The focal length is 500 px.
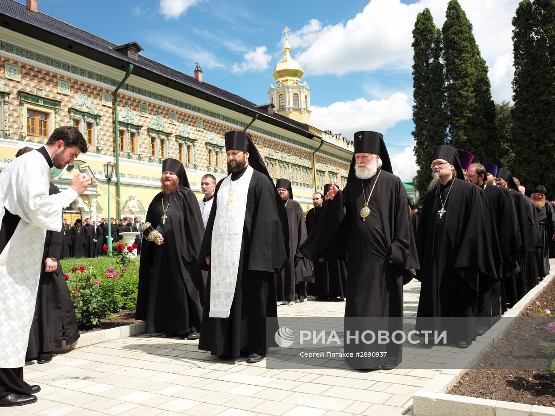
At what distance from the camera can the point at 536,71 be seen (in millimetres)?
24860

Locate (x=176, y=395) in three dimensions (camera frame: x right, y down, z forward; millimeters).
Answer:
(-795, 1476, 3879)

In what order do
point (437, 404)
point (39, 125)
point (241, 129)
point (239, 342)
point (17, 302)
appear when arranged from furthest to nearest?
point (241, 129) > point (39, 125) > point (239, 342) > point (17, 302) > point (437, 404)

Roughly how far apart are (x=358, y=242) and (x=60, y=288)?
3.13m

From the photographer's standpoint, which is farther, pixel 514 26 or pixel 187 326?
pixel 514 26

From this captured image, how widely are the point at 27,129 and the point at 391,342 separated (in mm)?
18374

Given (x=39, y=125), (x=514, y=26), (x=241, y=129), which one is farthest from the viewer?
(x=241, y=129)

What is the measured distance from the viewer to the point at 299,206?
33.0 feet

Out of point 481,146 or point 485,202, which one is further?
point 481,146

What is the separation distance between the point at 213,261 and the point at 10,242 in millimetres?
2088

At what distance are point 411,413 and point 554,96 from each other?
82.5 ft

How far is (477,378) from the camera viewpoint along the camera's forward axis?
147 inches

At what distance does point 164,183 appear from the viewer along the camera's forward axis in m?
6.62

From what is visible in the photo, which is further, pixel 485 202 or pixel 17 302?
pixel 485 202

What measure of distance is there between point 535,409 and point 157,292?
4626mm

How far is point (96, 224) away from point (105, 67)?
7166 millimetres

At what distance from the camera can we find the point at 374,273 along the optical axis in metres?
4.63

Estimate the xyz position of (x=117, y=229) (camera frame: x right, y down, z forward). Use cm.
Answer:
(-645, 86, 1986)

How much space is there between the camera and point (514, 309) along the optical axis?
6.43 metres

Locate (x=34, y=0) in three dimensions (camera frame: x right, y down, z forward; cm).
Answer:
(-1112, -951, 2244)

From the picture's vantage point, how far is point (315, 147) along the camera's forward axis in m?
44.1

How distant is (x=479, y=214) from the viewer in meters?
5.62

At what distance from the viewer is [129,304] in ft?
24.9
